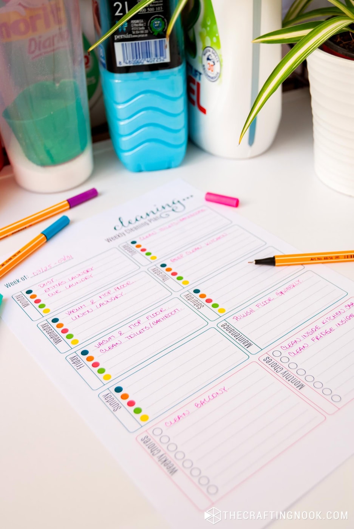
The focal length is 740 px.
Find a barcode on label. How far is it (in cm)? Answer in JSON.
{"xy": [142, 52], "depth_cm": 79.8}
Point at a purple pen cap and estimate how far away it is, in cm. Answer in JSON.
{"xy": [82, 197], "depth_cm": 83.5}
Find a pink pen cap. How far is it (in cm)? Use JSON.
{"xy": [222, 199], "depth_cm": 82.0}
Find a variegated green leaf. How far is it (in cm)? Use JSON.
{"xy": [294, 62], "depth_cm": 71.7}
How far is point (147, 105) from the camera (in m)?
0.83
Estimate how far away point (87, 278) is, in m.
0.74
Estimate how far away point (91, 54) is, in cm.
91.3
